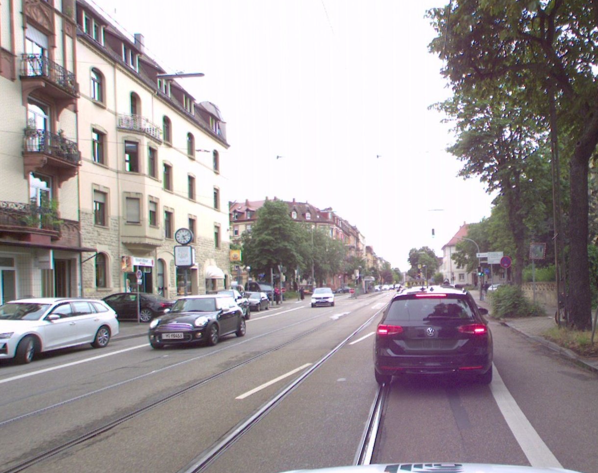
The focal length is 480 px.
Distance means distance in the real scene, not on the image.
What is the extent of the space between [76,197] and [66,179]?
5.37 ft

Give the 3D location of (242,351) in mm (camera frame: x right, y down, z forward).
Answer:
(-1255, 2831, 12170)

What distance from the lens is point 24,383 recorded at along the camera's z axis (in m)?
9.78

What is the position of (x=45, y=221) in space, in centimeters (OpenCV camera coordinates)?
(-1102, -47, 2556)

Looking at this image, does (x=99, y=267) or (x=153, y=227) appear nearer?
(x=99, y=267)

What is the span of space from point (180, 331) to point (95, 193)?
1912 centimetres

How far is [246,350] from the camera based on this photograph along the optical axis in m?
12.4

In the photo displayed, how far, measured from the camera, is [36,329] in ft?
43.2

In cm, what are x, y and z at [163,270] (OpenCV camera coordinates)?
(-907, 259, 3741)

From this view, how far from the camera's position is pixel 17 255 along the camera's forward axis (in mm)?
25723

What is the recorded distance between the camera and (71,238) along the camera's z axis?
2843 centimetres

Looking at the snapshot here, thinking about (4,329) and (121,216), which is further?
(121,216)

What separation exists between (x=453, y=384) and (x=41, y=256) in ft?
78.0

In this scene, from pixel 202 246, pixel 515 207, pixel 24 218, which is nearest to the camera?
pixel 515 207

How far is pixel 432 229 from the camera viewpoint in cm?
4116

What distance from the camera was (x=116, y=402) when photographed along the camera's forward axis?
7243mm

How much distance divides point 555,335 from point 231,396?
8.43 meters

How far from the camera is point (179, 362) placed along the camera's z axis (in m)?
11.1

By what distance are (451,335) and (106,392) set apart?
5391mm

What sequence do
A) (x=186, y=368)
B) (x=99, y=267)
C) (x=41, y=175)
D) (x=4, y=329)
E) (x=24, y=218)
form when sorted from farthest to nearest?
(x=99, y=267) → (x=41, y=175) → (x=24, y=218) → (x=4, y=329) → (x=186, y=368)

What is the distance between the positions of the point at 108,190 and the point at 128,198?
4.31ft

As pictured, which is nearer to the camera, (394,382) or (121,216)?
(394,382)

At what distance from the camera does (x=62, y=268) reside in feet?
93.9
